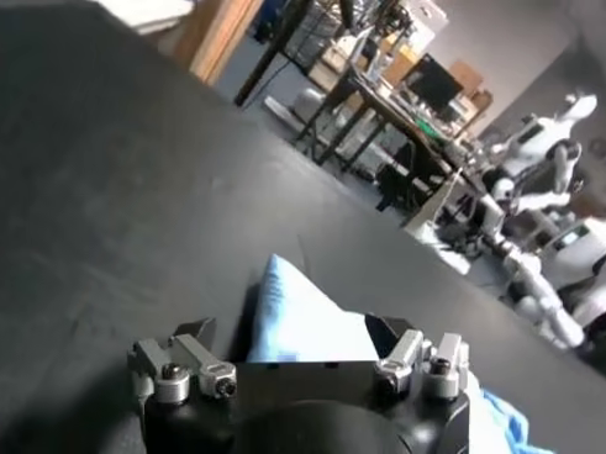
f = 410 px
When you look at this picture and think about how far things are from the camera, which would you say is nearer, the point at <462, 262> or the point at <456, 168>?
The point at <456, 168>.
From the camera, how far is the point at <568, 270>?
Roughly 1.85 m.
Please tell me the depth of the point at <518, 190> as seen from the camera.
Roughly 2.78 m.
